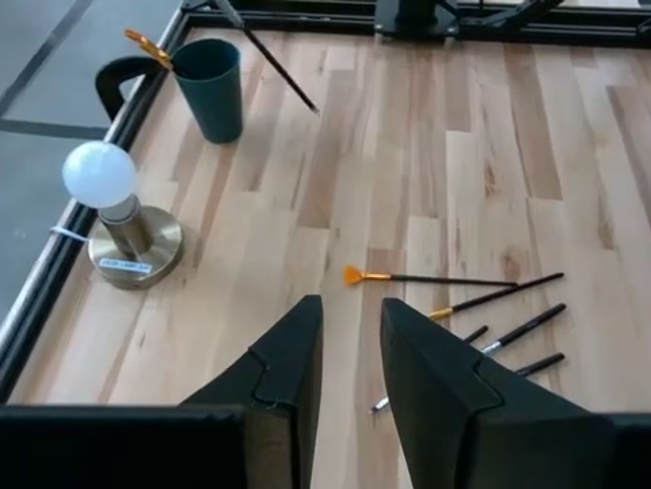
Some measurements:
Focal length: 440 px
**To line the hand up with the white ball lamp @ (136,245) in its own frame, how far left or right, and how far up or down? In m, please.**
0.192 m to the left / 0.094 m down

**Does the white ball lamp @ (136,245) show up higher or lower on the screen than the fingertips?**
higher

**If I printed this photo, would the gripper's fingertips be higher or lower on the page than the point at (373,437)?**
higher

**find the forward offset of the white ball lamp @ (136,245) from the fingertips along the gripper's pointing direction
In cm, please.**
32.7 cm

